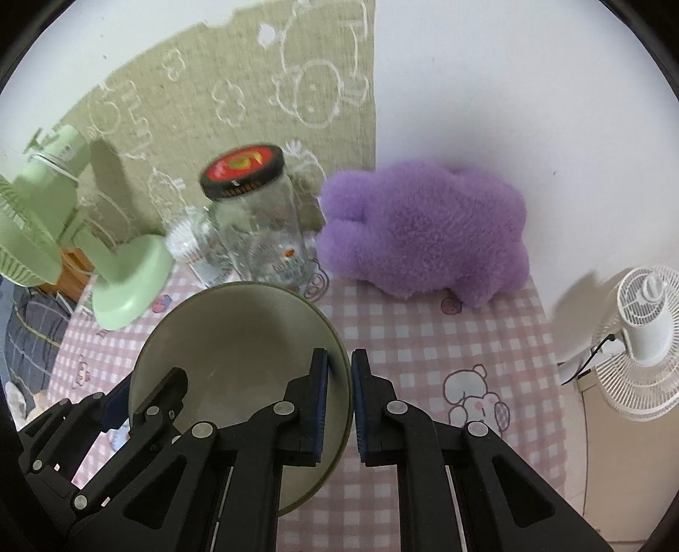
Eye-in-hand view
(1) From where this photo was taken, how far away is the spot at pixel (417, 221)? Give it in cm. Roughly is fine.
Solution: approximately 21 cm
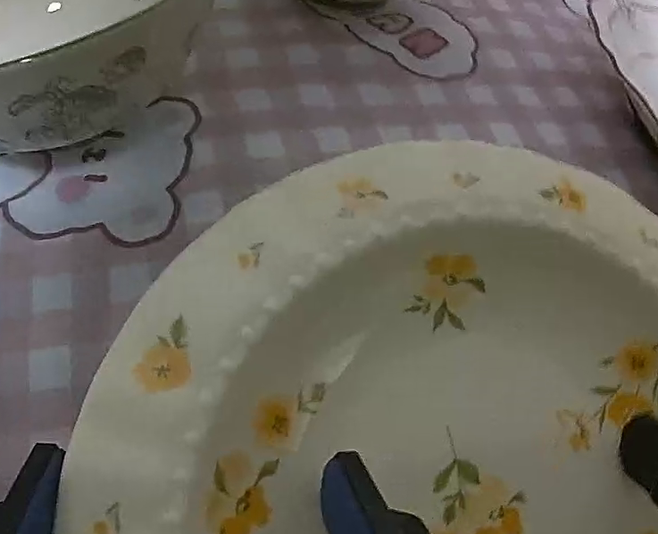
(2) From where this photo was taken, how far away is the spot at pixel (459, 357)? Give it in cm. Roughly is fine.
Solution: approximately 14 cm
